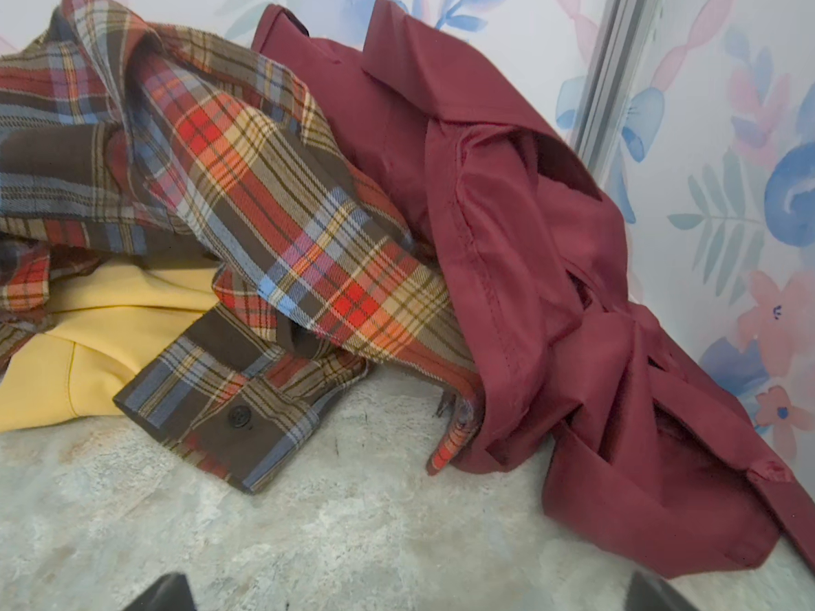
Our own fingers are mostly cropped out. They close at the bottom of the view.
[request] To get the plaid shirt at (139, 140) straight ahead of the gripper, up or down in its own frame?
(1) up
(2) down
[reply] 1
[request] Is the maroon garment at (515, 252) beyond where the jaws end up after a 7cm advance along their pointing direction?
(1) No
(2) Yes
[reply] 2
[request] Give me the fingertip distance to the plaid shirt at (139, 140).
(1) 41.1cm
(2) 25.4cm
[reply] 2
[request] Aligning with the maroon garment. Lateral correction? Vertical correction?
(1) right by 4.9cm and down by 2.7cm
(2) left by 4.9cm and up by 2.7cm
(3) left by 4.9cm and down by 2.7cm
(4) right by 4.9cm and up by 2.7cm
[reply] 4
